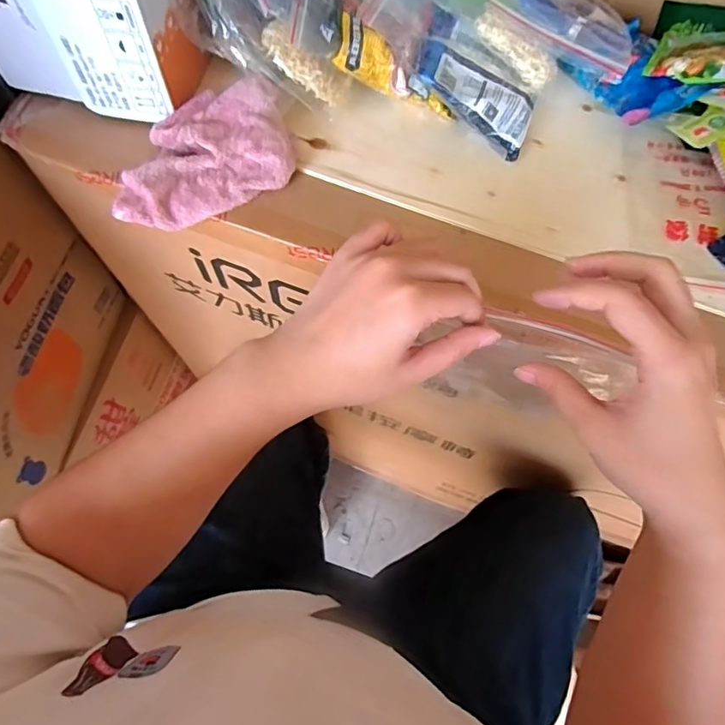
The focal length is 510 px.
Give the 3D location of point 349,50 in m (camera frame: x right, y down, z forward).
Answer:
(-0.012, -0.284, 0.469)

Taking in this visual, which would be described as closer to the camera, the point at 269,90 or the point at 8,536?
the point at 8,536

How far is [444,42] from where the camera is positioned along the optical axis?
1.612ft

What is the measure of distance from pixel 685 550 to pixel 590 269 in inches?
5.97

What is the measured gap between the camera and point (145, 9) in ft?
1.323

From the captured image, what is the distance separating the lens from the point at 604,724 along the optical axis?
30.5cm

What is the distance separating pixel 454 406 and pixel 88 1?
622 mm

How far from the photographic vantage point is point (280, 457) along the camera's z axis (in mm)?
646

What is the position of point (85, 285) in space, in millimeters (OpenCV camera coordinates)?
(-404, -112, 747)

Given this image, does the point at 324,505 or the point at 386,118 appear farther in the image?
the point at 324,505

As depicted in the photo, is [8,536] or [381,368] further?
[8,536]

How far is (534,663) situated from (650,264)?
46.4cm

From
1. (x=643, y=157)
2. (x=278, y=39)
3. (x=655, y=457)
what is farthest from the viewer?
(x=643, y=157)

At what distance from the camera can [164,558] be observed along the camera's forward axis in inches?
13.66

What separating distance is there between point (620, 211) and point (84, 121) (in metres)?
0.539

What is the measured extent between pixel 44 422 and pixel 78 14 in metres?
0.534

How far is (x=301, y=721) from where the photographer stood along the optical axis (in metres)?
0.227

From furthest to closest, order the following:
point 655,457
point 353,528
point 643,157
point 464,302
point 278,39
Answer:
point 353,528 → point 643,157 → point 278,39 → point 464,302 → point 655,457

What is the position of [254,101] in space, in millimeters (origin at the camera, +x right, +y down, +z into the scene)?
(-100, -242, 477)

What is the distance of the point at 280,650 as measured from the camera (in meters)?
0.281

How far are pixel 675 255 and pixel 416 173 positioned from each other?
251 millimetres

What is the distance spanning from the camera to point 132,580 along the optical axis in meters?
0.332

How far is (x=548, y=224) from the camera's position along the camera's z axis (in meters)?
0.485
